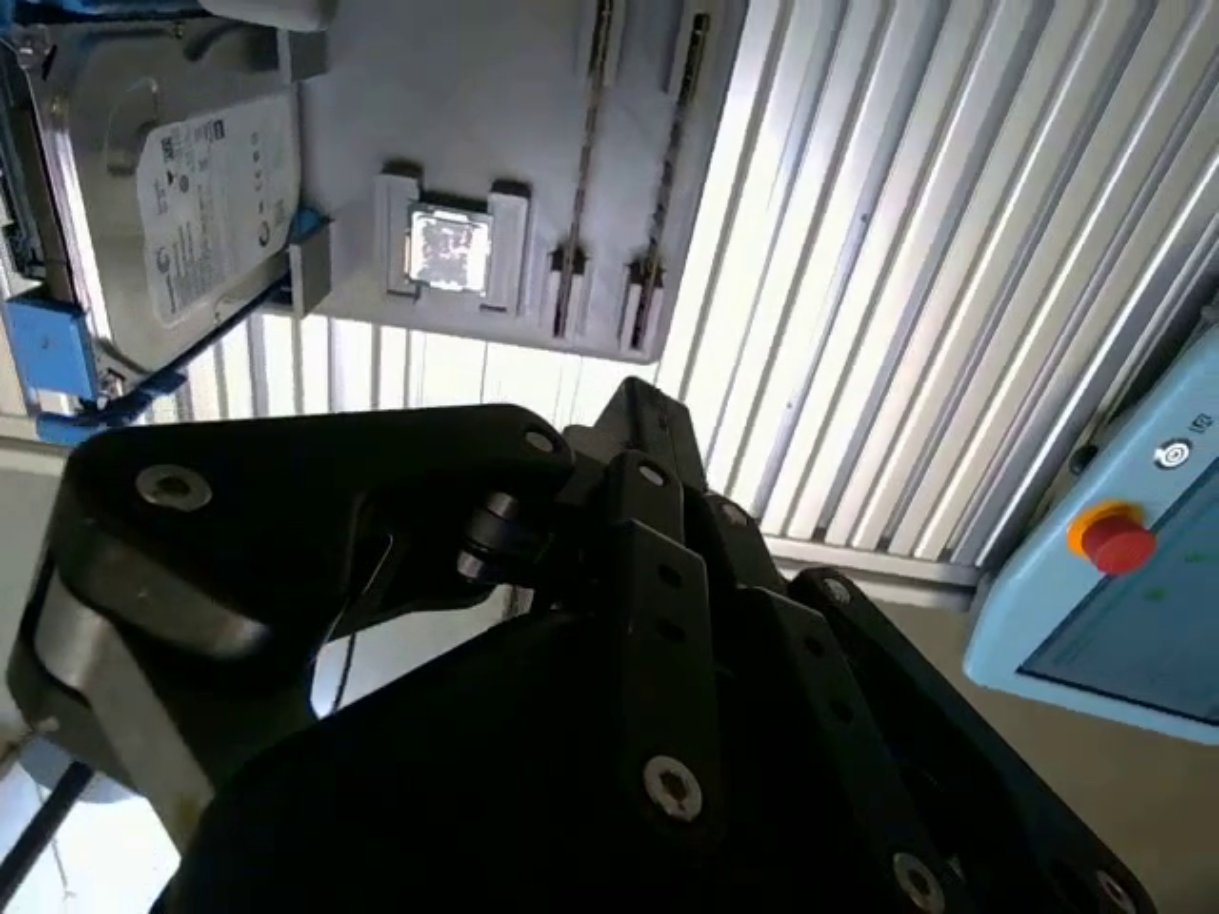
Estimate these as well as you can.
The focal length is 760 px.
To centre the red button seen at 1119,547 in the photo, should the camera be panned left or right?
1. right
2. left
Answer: 1
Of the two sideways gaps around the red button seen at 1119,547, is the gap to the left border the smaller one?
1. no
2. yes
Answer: 1
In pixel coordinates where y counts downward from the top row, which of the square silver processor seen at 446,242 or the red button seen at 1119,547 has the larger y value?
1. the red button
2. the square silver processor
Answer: 1
